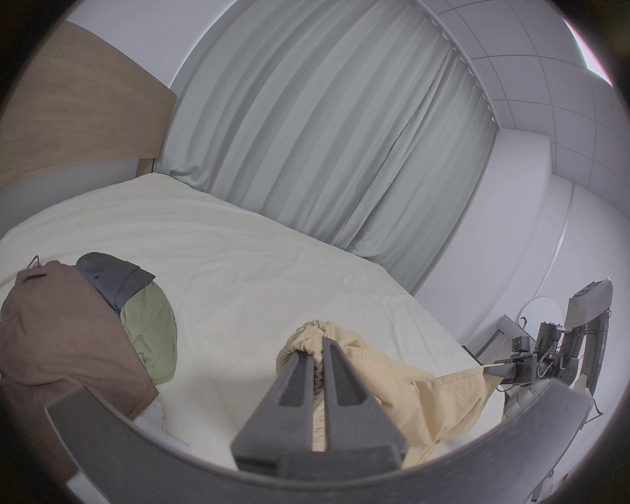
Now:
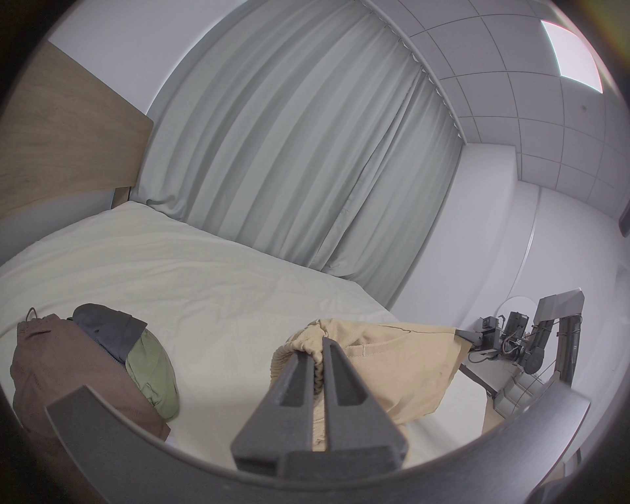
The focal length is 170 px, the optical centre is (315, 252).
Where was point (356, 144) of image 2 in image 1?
[386, 118]
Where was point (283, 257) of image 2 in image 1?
[308, 232]
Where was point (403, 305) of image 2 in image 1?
[428, 293]
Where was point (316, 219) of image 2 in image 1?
[342, 194]
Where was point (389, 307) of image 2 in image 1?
[413, 293]
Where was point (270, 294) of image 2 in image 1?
[291, 263]
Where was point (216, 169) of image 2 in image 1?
[241, 140]
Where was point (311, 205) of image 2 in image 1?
[338, 180]
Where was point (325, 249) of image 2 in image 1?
[350, 227]
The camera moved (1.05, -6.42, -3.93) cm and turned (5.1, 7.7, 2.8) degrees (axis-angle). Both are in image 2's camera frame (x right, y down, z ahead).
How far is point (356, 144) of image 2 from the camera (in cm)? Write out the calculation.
Same point in image 1: (386, 118)
Lens distortion: too large to triangulate
Depth by eye: about 116.1 cm
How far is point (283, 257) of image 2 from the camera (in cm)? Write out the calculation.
Same point in image 1: (308, 232)
Lens distortion: small
Corrected for the turn = (308, 232) rotated by (-5.1, -7.7, -2.8) degrees = (284, 248)
Shift in y = 248 - 257 = -9 px, too small to triangulate
Depth by eye: about 129.3 cm
